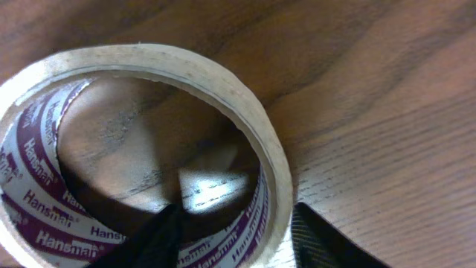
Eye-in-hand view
<question>how far to the white tape roll at <245, 112> from the fingertips
Roughly is fine. Tell me briefly.</question>
<answer>roughly 5 centimeters</answer>
